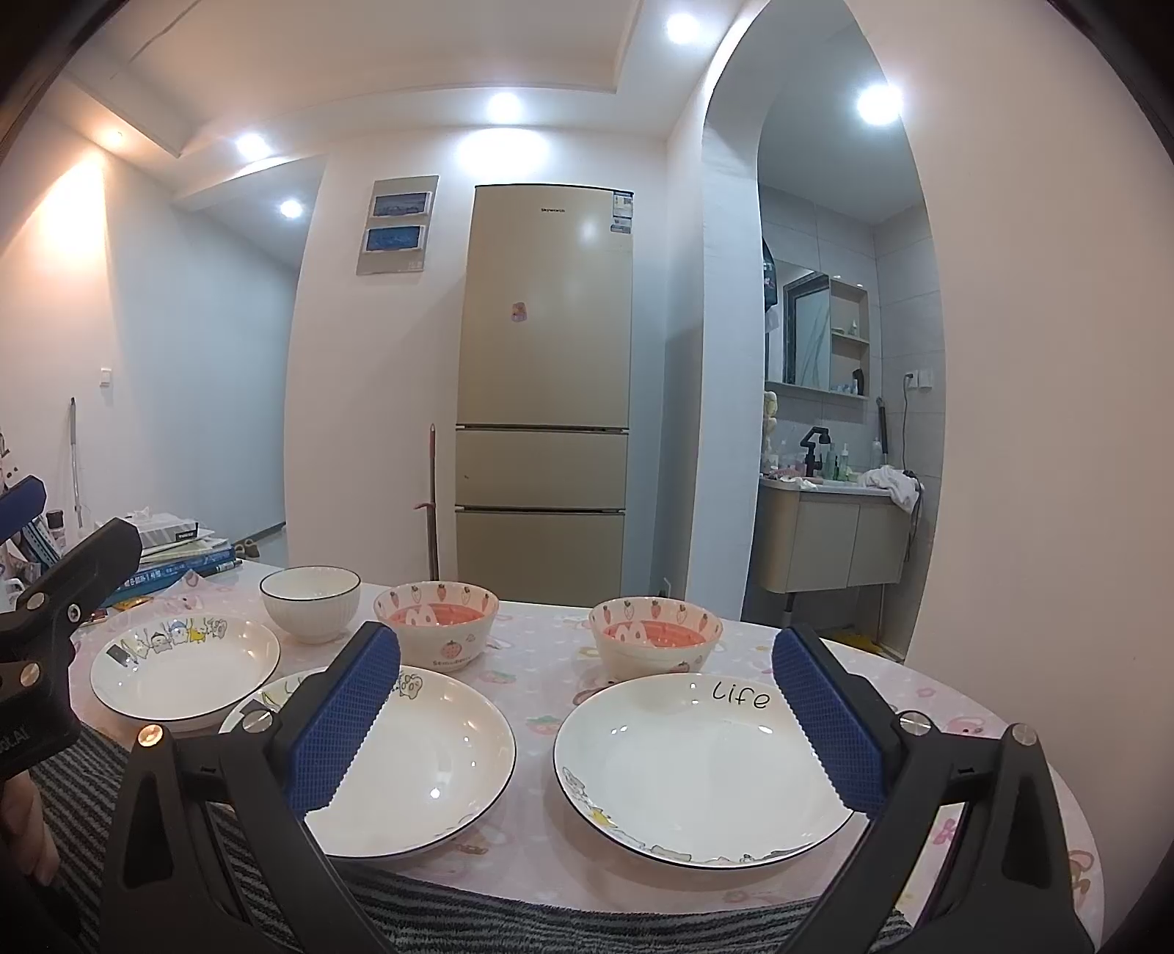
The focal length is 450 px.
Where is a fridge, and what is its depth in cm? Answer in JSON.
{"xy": [548, 282], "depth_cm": 127.7}
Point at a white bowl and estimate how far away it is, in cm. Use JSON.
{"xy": [312, 604], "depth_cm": 37.3}
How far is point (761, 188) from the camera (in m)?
1.80
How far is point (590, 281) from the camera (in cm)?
129.0
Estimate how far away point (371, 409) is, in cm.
173.3
